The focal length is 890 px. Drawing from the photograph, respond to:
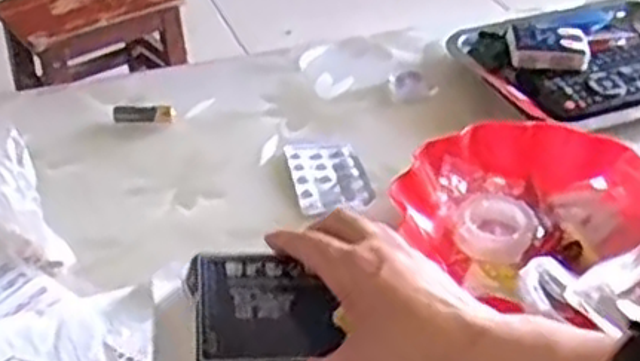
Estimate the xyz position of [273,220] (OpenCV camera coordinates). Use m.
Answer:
(-0.033, 0.029, 0.639)

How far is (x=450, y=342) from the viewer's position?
0.403m

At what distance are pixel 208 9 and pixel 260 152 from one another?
1.407 metres

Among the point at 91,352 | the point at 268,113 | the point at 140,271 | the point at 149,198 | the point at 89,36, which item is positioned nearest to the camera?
the point at 91,352

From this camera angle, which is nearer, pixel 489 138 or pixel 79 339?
pixel 79 339

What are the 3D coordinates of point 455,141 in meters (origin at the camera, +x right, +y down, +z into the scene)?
(0.100, -0.029, 0.655)

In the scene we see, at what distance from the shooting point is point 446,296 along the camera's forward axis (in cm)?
42.5

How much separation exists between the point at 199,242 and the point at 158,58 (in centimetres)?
100.8

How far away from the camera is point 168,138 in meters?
0.713

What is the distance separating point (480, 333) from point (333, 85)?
0.429 metres

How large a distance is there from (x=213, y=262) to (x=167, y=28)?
1.026 metres

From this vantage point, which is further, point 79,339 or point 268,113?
point 268,113

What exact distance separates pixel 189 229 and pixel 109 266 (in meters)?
0.061

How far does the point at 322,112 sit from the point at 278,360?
323mm

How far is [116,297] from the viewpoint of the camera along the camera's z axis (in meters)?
0.569

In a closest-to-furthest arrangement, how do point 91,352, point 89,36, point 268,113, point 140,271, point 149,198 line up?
1. point 91,352
2. point 140,271
3. point 149,198
4. point 268,113
5. point 89,36

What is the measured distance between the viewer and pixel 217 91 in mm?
773

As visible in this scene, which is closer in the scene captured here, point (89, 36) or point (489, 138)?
point (489, 138)

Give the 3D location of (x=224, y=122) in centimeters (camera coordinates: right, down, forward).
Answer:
(-7.9, -4.8, 73.6)

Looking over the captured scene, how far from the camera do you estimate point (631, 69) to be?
2.540 feet

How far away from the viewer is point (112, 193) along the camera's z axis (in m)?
0.656

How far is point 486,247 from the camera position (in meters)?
0.598

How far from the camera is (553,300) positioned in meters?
0.489
